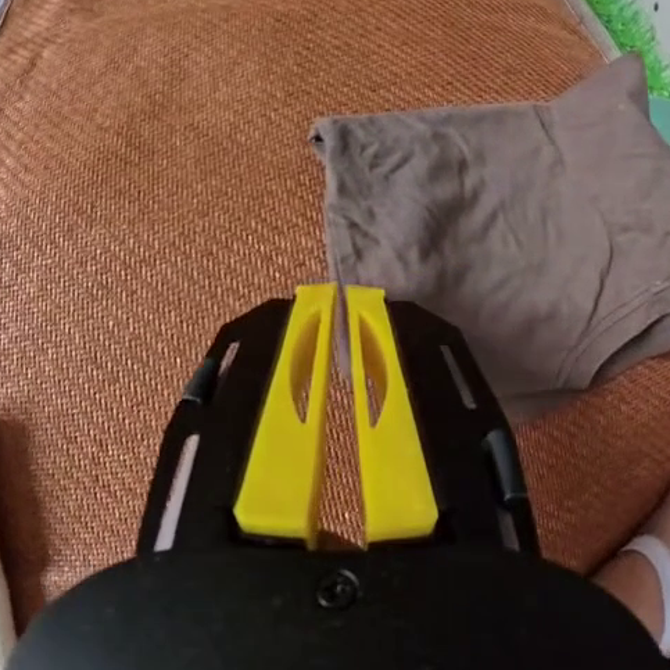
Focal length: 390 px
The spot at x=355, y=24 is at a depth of 47.8 centimetres.
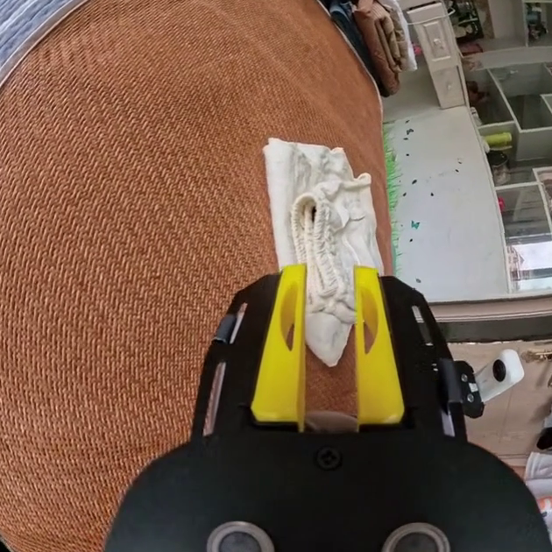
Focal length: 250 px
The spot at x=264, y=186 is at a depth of 45.1 centimetres.
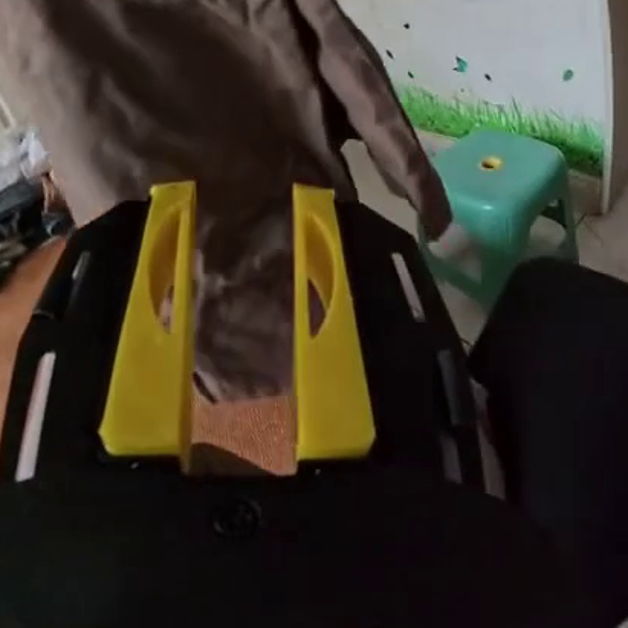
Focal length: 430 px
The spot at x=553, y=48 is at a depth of 157.0 centimetres.
